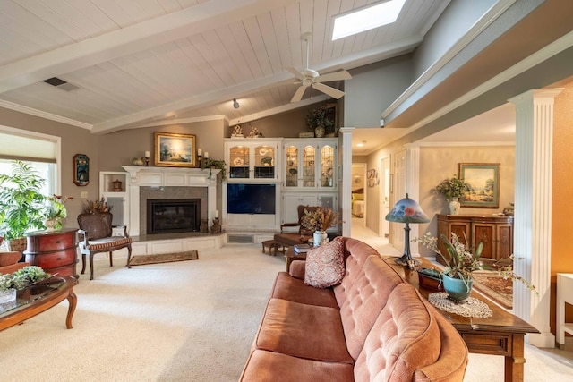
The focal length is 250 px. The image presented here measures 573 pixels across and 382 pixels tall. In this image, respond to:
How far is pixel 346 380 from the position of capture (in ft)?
3.96

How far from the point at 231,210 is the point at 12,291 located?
4.08 m

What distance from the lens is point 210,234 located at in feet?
17.8

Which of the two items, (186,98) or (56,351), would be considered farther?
(186,98)

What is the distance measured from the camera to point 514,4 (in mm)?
1679

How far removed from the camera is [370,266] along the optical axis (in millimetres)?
1723

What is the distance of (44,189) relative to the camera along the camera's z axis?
401cm

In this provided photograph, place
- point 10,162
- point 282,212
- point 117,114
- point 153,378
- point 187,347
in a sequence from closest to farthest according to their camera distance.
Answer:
point 153,378 < point 187,347 < point 10,162 < point 117,114 < point 282,212

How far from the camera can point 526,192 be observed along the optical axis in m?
2.19

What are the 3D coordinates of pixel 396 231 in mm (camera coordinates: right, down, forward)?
(2353, 864, 5359)

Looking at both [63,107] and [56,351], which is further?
[63,107]

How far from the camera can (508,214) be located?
4.25 meters

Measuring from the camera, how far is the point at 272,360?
130 centimetres

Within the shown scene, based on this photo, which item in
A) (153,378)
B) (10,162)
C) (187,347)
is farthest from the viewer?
(10,162)

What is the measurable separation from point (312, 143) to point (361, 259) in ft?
14.2

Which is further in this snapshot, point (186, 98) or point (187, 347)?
point (186, 98)

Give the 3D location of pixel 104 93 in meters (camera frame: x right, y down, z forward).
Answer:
(-2.58, -1.38, 3.54)

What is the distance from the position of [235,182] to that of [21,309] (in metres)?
4.30

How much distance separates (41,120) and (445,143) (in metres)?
6.67

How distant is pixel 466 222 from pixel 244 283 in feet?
12.4

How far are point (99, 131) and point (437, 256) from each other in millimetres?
6706

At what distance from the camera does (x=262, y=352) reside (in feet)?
4.47

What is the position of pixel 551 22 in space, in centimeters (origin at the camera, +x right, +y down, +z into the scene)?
(174, -110, 164)
